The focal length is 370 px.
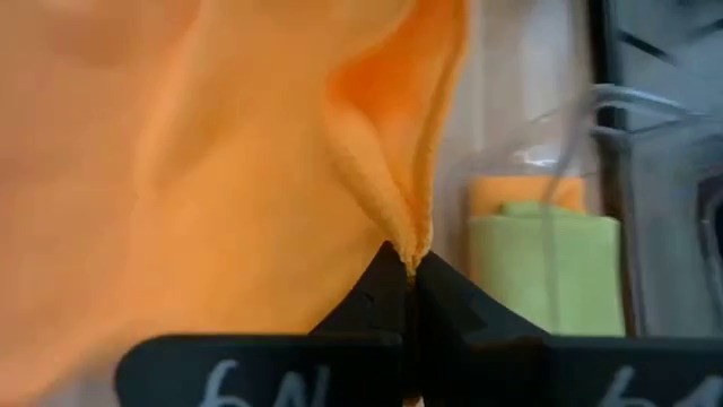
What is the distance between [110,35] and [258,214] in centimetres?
11.5

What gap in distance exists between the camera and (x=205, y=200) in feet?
0.612

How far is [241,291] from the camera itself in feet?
0.609

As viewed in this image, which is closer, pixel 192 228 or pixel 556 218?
pixel 192 228

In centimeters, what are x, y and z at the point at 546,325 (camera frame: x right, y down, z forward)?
(10.7, 7.1, 21.2)

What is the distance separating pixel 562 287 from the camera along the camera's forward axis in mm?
221

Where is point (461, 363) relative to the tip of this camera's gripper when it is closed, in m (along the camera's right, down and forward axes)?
(0.004, 0.005, -0.055)

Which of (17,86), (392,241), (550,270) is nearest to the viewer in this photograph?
(392,241)

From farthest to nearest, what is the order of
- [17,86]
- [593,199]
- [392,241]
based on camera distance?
1. [593,199]
2. [17,86]
3. [392,241]

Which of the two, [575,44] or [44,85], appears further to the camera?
[575,44]

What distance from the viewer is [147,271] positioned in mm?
173

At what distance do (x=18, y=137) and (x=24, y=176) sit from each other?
18mm

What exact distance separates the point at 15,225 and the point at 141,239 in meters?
0.047

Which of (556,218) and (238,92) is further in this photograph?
(556,218)

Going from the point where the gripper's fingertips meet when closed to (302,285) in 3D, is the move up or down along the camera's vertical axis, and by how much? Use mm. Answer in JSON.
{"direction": "down", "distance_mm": 24}

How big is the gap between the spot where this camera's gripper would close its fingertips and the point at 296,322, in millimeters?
99

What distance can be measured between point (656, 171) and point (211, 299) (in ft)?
1.431

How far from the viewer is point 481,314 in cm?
6.6

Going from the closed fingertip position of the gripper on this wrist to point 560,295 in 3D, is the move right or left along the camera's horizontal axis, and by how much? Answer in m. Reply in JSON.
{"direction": "right", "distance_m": 0.109}

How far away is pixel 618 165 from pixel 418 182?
329 mm

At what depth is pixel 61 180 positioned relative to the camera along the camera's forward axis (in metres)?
0.163

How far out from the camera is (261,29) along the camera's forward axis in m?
0.205

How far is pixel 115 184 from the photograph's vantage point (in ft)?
0.566

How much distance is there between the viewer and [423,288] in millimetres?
79

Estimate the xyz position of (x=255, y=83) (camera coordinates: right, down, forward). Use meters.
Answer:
(-0.059, -0.066, 0.201)

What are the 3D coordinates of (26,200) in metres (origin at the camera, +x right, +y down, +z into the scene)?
(-0.146, -0.001, 0.157)

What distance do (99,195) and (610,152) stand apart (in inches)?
16.14
